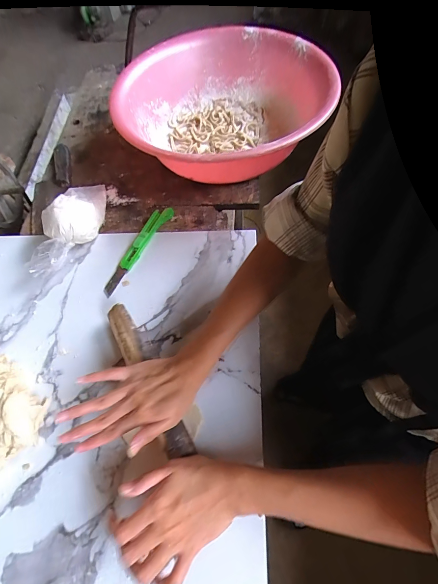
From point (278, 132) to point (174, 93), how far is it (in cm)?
26.8

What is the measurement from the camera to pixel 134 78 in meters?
0.618

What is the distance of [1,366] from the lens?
41.5 centimetres

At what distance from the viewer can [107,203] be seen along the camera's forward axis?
0.585 meters

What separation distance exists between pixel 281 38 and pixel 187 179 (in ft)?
1.215

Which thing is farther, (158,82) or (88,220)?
(158,82)

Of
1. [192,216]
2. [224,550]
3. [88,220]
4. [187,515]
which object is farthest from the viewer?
[192,216]

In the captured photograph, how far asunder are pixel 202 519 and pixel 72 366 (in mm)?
270

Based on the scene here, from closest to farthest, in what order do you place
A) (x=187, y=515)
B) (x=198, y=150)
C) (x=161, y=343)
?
(x=187, y=515) < (x=161, y=343) < (x=198, y=150)

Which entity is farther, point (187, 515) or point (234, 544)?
point (234, 544)

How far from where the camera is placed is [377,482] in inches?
10.58

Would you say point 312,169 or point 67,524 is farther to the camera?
point 67,524

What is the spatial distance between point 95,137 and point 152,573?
0.776 metres

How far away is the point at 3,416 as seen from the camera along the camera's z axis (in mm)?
352

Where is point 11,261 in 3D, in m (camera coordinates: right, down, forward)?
(-0.368, -0.054, 0.520)

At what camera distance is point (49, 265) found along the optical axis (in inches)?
19.44

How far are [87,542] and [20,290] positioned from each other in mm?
374

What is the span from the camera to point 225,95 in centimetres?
70.9

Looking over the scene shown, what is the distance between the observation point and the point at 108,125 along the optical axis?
688mm

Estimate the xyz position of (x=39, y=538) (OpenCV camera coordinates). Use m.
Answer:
(-0.211, 0.290, 0.346)

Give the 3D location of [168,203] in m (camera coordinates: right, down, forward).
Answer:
(-0.101, -0.176, 0.583)

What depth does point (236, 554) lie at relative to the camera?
334mm

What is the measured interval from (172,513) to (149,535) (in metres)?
0.029
